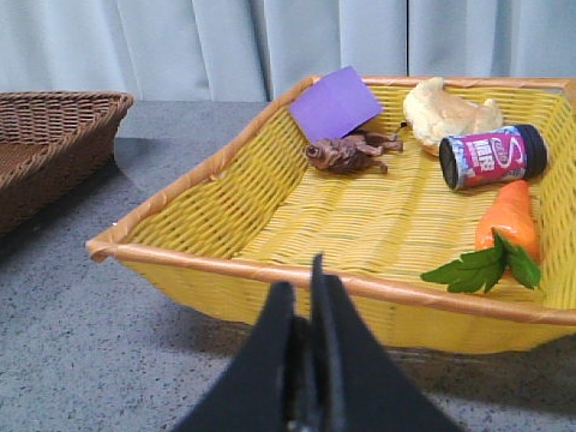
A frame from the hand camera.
| nearer to lens (the toy carrot located at (509,215) / the small dark can located at (509,153)) | The toy carrot |
| object width the small dark can located at (509,153) | 1.7 in |
| the purple block located at (339,103) physical width | 3.2 in |
